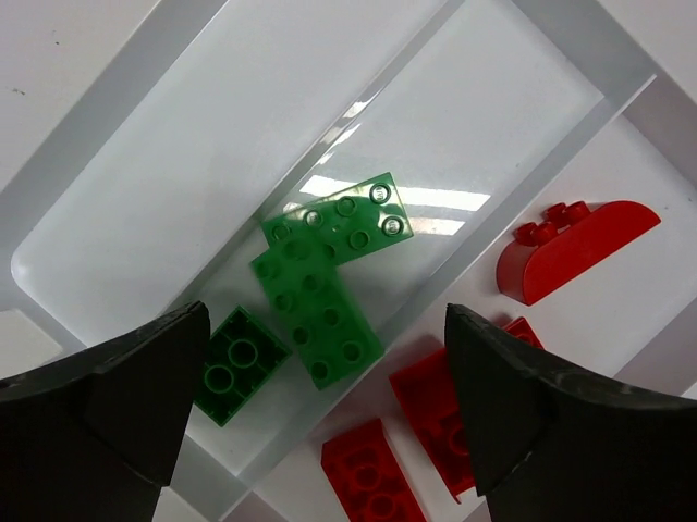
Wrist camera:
[request] Would a small pan to the left move the red lego at (550, 252) closer to the edge of the picture? Answer in JSON.
[reply] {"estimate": "yes"}
[request] Would the red lego at (550, 252) be on the right or left hand side of a person facing the camera head-on? Answer in JSON.
[reply] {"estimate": "left"}
[request] Would nudging the camera rightward bring the green lego at (243, 353) closer to the middle of the view? Answer in JSON.
[reply] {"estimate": "no"}
[request] If you scatter-plot the objects' pixel coordinates on matplotlib's default y-up axes without inverting them, which of the red lego at (550, 252) or the green brick at (332, 336) is plotted lower? Answer in JSON.
[reply] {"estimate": "the red lego"}
[request] Which way, left or right, is the correct direction to pan the camera to centre the green lego at (243, 353)? Answer in JSON.
[reply] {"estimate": "left"}
